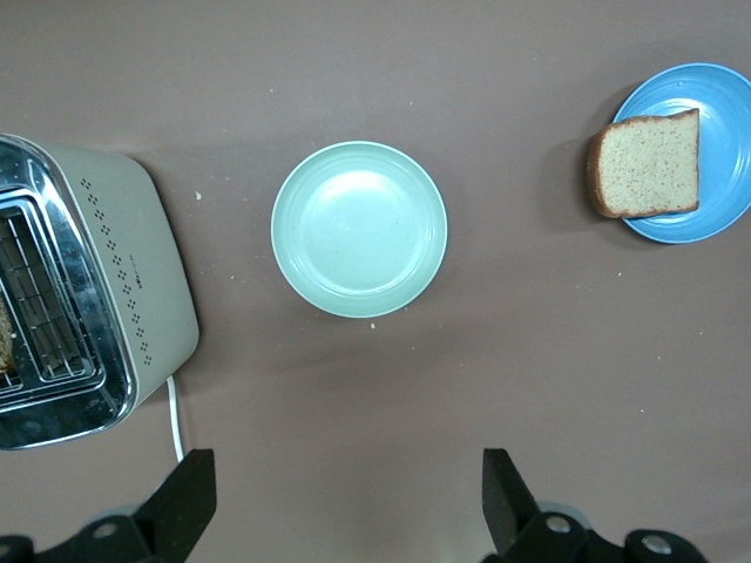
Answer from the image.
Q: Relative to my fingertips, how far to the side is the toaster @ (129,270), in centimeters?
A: The lateral move that lines the hand up with the toaster @ (129,270) is 21.1 cm left.
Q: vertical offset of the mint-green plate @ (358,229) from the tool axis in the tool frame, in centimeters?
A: The gripper's vertical error to the mint-green plate @ (358,229), expressed in its own frame, is 9.6 cm up.
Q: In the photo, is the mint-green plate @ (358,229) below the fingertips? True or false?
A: False.
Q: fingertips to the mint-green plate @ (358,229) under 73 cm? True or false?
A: True
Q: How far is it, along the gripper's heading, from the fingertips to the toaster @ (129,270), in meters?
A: The remaining forward travel before the fingers are even with the toaster @ (129,270) is 0.242 m.
